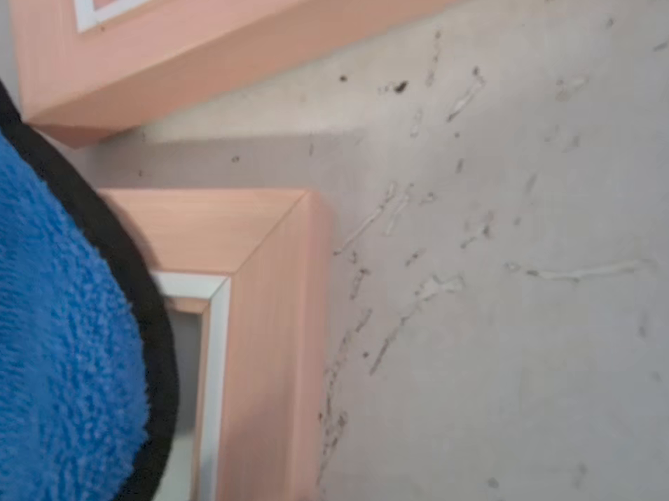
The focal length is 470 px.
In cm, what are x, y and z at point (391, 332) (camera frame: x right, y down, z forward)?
(1.1, 1.7, 10.6)

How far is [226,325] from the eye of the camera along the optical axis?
101mm

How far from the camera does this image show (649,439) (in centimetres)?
9.7

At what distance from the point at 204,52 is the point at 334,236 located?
0.05 metres

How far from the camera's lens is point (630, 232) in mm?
102

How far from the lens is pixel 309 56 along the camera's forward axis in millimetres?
112

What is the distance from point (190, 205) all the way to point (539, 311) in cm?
7.6

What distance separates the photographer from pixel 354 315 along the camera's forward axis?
107mm

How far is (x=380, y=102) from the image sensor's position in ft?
0.37

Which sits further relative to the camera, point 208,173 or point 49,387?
point 208,173

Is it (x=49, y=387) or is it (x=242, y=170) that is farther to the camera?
(x=242, y=170)

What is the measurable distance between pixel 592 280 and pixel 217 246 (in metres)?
0.08

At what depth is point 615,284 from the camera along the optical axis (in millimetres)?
101

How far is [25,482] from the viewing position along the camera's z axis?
0.269 ft

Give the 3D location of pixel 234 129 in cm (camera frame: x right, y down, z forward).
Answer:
(-2.6, -2.8, 11.6)

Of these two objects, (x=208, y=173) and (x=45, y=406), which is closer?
(x=45, y=406)

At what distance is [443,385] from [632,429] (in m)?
0.03

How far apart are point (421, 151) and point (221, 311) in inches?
2.17

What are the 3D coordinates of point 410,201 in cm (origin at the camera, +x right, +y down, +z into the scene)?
(1.5, -1.0, 10.9)

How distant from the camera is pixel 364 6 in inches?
4.06
